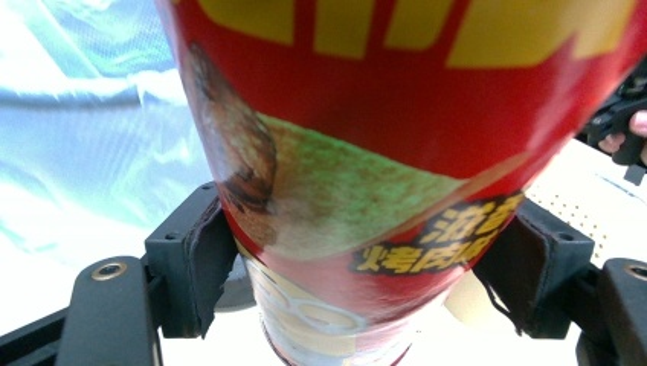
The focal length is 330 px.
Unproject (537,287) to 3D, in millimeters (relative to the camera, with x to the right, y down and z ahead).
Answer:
(45, 22, 68)

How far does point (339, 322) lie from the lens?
6.1 cm

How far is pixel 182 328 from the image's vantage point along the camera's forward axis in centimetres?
6.9

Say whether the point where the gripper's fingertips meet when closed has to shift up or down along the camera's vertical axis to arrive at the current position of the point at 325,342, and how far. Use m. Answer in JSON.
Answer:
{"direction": "down", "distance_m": 0.028}

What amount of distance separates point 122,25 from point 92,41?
0.03 meters

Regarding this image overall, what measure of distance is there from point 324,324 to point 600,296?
5.2 centimetres

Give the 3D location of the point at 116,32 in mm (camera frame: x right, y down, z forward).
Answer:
(-169, -123, 269)

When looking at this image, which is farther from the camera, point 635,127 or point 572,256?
point 635,127

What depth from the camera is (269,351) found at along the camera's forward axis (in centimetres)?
31.2

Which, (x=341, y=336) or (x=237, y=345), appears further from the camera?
(x=237, y=345)

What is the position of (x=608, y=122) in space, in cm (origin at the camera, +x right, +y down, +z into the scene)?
(27.8, -5.8, 31.9)

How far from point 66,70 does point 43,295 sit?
0.24 metres

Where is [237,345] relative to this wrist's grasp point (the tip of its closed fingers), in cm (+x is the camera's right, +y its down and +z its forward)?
(-9.2, 15.0, 20.3)

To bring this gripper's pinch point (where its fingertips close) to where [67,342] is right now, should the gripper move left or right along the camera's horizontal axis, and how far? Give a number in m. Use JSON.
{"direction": "left", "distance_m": 0.047}

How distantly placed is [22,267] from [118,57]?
0.857 ft

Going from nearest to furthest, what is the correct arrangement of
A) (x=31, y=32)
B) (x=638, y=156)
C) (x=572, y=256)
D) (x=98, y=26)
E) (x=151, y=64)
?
(x=572, y=256) < (x=31, y=32) < (x=98, y=26) < (x=151, y=64) < (x=638, y=156)

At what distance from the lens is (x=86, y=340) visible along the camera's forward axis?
47mm

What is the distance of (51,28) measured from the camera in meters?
0.23

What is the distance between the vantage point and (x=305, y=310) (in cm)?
6.1

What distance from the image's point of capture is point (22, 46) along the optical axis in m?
0.21

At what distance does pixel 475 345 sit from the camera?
319mm

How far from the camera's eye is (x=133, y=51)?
0.29m

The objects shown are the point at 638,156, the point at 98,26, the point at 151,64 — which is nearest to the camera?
the point at 98,26

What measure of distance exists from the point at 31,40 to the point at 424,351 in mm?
402

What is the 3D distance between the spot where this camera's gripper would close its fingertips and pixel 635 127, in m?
0.36

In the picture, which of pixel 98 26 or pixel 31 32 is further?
pixel 98 26

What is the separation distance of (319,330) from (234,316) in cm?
30.1
